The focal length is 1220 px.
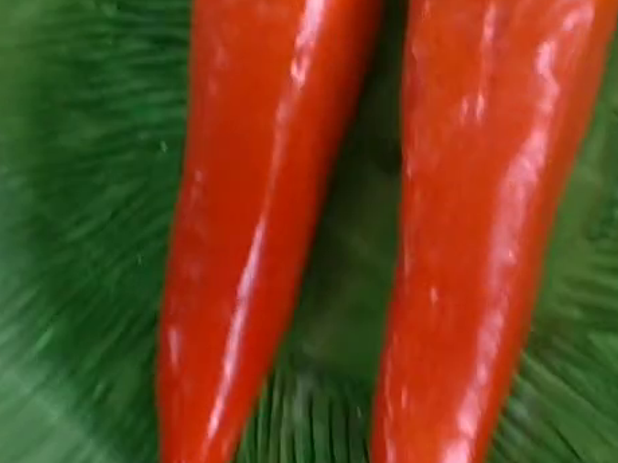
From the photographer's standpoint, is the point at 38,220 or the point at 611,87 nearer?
the point at 611,87

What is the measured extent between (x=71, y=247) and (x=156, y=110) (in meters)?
0.041

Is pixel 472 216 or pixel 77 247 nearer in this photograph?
pixel 472 216

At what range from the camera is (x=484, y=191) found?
0.237 meters

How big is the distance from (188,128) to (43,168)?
61 mm

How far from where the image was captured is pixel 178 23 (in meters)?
0.310

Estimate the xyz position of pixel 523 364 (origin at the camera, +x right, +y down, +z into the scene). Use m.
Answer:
(0.046, 0.028, 0.256)

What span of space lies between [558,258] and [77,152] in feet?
0.425

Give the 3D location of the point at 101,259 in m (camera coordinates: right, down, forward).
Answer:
(-0.052, 0.007, 0.312)

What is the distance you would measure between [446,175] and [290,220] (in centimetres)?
4.4

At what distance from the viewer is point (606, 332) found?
0.809 feet

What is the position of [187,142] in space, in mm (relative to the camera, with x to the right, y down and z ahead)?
(-27, -20, 276)

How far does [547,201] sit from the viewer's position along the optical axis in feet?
0.791

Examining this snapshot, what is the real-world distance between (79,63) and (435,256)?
0.123m

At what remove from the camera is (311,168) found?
26.9 cm

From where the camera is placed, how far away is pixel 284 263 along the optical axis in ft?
0.889

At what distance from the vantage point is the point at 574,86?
236mm

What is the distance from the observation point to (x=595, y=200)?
0.833 feet

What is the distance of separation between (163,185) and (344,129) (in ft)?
0.180

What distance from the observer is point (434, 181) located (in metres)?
0.240
